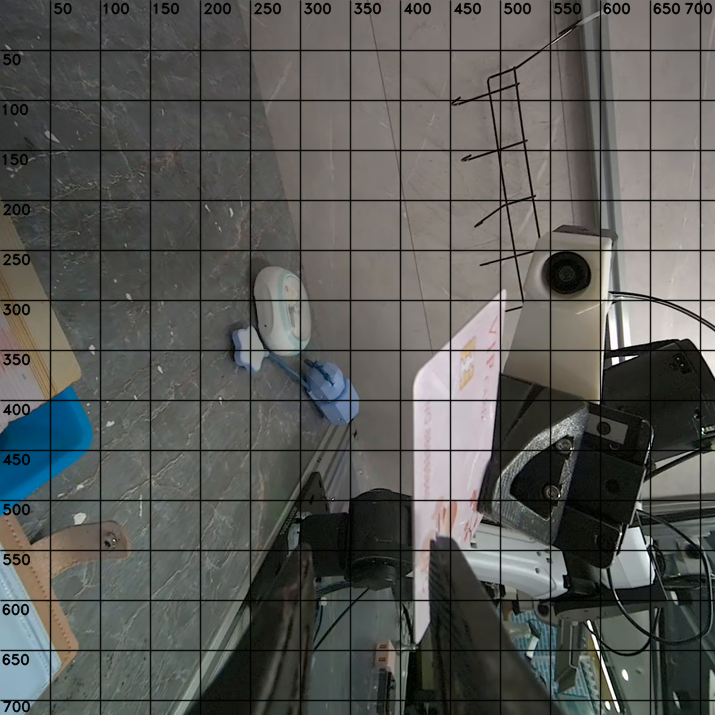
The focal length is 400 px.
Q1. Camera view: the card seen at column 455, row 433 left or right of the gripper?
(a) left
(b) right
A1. b

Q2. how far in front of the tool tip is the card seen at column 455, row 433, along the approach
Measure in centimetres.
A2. 2.1 centimetres

